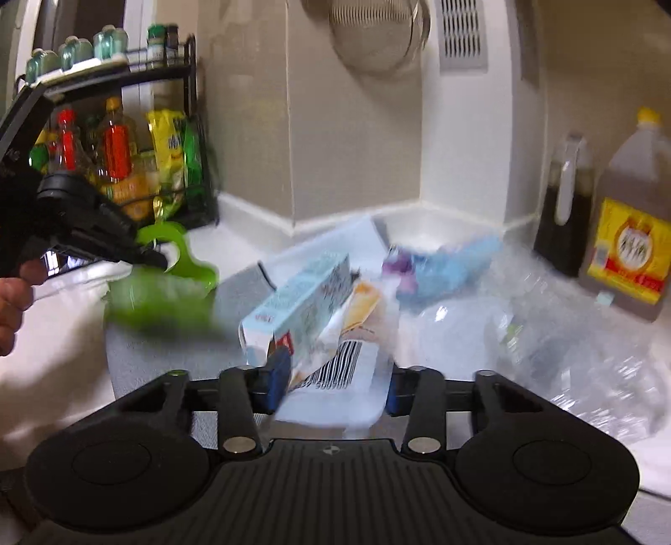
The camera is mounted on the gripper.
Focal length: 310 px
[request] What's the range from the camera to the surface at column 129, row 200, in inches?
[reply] 18.3 in
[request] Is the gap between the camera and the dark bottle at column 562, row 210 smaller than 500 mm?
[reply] Yes
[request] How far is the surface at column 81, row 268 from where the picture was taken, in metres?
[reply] 0.411 m
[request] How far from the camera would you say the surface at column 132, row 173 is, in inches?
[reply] 18.2 in
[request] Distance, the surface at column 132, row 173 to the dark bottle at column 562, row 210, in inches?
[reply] 26.4 in
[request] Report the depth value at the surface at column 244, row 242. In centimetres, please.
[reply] 46.2 cm
